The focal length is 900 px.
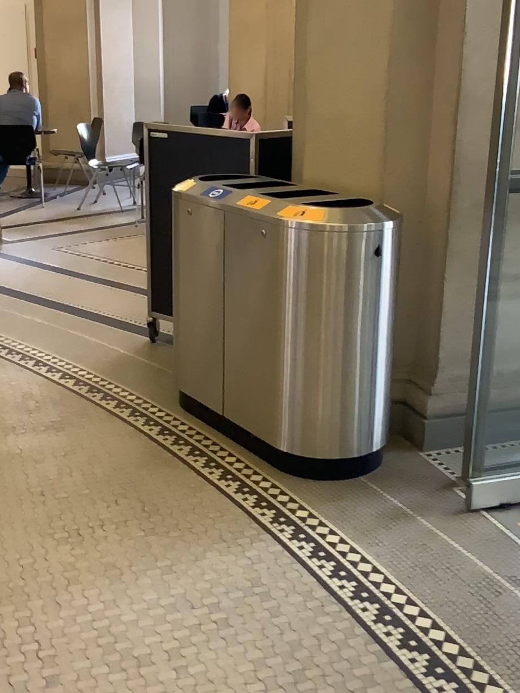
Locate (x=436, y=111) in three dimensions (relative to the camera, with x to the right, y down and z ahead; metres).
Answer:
(0.69, -0.92, 3.45)

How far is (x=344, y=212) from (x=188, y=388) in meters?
1.24

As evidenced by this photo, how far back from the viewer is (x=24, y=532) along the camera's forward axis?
300cm

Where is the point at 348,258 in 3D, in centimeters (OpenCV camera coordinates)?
(31, -31, 310)

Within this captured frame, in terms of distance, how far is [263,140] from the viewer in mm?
4127

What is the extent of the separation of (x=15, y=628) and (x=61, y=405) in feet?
5.37

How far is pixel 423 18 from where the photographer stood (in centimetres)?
338

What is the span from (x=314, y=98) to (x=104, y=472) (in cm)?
183

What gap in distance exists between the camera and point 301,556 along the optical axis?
113 inches

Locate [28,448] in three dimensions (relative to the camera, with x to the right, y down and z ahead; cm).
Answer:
(-92, 40, 363)

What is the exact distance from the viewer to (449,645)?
96.0 inches

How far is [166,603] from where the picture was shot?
2625 millimetres

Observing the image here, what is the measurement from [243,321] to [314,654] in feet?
4.57

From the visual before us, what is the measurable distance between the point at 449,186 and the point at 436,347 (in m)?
0.64

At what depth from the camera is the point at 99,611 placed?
2.59 m

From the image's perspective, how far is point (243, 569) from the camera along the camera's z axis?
2.80 m

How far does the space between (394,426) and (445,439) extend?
24cm

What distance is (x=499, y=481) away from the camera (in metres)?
3.35
